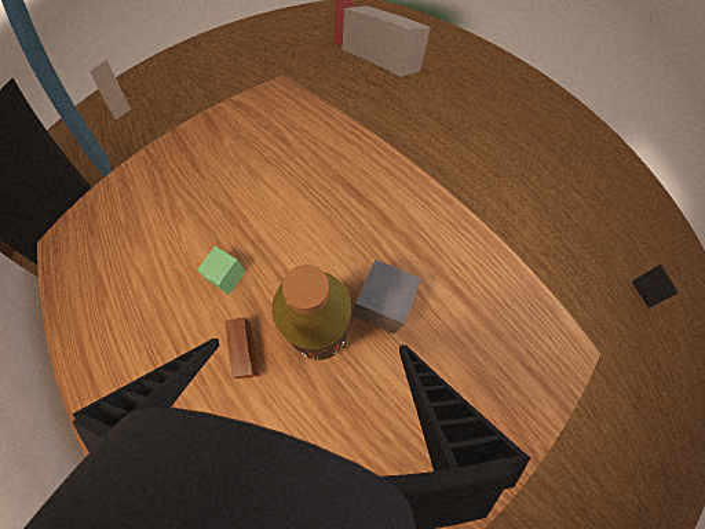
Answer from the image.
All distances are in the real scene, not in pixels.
**distance the spot at (492,154) and the spot at (223,150)**
1785 millimetres

**Compare the depth of the spot at (566,142) and the bottle at (307,299); which is closer to the camera?**
The bottle at (307,299)

**How far does the cube at (386,296) lie from the point of view of this shot?**
285 millimetres

**Need depth of the block at (241,349) from the camera.**
276 millimetres

**Taking depth into account, what's the distance between the block at (241,349) and the spot at (566,142)?**
2938 millimetres

